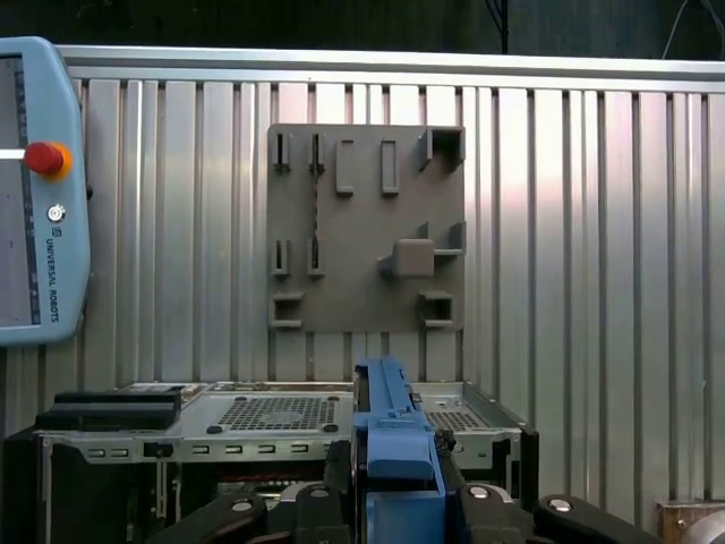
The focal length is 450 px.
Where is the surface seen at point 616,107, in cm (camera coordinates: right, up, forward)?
(28.1, 18.8, 49.0)

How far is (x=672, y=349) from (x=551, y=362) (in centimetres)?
13.8

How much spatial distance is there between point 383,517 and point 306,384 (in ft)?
1.136

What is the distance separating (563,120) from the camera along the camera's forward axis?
490mm

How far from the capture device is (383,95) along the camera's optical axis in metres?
0.483

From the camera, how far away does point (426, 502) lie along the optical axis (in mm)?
115

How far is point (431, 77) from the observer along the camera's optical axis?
481mm

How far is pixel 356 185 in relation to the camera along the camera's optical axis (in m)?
0.466

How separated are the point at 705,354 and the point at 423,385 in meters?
0.318

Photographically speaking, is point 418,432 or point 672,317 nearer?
point 418,432

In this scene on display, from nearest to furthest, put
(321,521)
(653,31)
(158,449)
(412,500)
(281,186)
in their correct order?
(321,521) → (412,500) → (158,449) → (281,186) → (653,31)

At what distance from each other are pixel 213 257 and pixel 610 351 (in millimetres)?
438

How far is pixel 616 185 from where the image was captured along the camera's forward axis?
48.9 cm

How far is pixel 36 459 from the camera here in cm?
29.5

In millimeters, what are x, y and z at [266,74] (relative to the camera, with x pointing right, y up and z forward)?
(-102, 215, 472)

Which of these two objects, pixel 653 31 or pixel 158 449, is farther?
pixel 653 31

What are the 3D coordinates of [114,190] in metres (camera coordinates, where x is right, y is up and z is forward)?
(-0.259, 0.090, 0.465)

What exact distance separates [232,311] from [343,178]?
17.9 cm

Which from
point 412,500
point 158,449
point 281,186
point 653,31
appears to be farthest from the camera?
point 653,31

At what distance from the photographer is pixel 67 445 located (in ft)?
0.977

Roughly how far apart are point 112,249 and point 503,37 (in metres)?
1.152

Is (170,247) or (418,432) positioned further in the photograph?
(170,247)

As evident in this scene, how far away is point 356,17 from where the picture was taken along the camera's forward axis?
1306 millimetres
